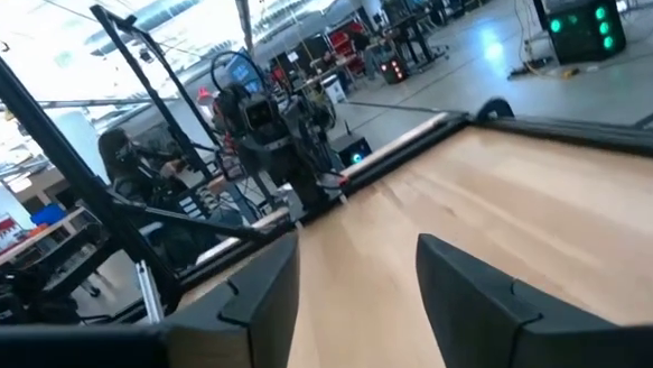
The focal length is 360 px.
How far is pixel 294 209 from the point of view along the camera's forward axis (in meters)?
0.803

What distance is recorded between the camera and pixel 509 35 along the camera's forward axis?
15.312 feet

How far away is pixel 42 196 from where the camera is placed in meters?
4.596

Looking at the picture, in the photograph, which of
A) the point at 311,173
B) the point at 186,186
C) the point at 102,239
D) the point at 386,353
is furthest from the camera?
the point at 186,186

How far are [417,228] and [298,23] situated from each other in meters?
5.353

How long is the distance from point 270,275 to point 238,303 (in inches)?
0.50

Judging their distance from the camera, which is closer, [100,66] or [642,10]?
[642,10]

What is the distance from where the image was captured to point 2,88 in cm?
62.4

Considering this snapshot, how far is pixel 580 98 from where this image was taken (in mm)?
2575

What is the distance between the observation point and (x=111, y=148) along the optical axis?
6.742ft

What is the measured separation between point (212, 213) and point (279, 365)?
2193 millimetres

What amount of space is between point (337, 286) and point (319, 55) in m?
5.352

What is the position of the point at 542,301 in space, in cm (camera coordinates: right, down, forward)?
(4.0, 2.1, 6.6)

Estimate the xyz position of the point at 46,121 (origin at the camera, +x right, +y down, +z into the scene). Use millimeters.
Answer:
(-505, -112, 657)

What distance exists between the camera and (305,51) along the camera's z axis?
5389 millimetres

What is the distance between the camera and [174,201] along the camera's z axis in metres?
2.077

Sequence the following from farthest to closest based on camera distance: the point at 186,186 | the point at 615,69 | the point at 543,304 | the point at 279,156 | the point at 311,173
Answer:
the point at 615,69 > the point at 186,186 > the point at 311,173 > the point at 279,156 > the point at 543,304

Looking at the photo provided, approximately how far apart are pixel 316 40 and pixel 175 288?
5.184 meters

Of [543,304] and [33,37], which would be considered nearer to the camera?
[543,304]

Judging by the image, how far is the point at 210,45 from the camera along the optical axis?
503.8 centimetres

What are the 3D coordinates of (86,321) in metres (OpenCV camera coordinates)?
(-0.533, 0.305, 0.805)

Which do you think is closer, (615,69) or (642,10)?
(615,69)

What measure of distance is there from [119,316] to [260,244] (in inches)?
14.26
